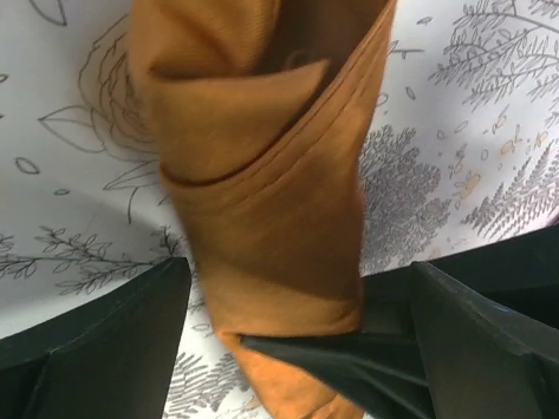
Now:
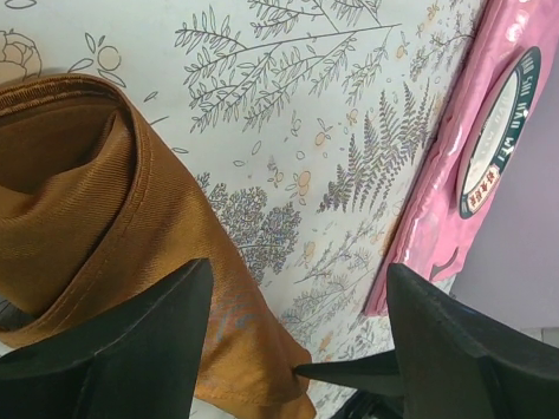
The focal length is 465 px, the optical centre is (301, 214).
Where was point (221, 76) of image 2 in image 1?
[482, 33]
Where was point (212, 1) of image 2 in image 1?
out of view
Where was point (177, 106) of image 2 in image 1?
[435, 45]
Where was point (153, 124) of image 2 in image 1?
[405, 50]
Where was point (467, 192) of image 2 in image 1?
out of view
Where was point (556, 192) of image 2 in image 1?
out of view
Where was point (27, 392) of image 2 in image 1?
on the gripper
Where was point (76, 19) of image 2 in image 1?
out of view
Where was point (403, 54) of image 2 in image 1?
out of view
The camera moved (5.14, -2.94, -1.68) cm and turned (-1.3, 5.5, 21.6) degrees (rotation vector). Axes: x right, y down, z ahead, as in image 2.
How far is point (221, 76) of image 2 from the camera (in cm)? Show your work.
Same point in image 1: (482, 33)
Lens distortion: small
Without the rotation = (482, 33) rotated by (1.3, -5.5, -21.6) degrees = (356, -20)
Disparity in x = 356 - 221 = 135 px
Pixels from centre = 356 - 301 = 55 px
Depth = (focal length · move right - pixels from centre · move ahead) / disparity = (465 · 5.14 - 55 · (-1.68)) / 135 = (2390.1 - (-92.4)) / 135 = 2482.5 / 135 = 18.4 cm
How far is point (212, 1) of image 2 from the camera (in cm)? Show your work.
Same point in image 1: out of view, so can't triangulate
Estimated depth ≈ 16.4 cm
